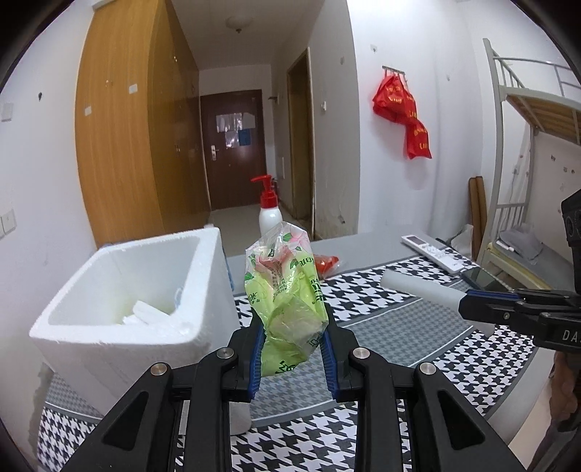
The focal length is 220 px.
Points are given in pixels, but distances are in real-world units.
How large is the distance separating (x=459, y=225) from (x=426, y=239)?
1816 mm

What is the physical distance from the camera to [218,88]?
281.7 centimetres

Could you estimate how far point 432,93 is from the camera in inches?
45.20

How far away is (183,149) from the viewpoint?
1906 mm

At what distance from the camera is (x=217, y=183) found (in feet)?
11.587

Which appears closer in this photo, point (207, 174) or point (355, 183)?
point (355, 183)

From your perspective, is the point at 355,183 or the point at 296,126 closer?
the point at 355,183

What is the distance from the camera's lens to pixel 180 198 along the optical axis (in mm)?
1719

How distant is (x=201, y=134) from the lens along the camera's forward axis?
3.092m

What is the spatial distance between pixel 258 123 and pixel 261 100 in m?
0.445

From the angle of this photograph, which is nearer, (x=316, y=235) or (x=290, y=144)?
(x=316, y=235)

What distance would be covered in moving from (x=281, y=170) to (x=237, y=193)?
915mm

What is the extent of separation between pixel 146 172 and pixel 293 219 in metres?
2.144

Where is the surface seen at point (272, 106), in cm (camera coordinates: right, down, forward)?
(-31.6, -240.2, 310.7)

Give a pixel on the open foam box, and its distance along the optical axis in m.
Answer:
[120, 309], 0.224 m

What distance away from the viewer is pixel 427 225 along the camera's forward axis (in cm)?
165.5

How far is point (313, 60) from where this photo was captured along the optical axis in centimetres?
146.4

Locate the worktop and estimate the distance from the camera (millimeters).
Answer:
(392, 326), 298 millimeters

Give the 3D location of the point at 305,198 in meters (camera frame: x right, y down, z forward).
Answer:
(0.180, -0.699, 2.852)
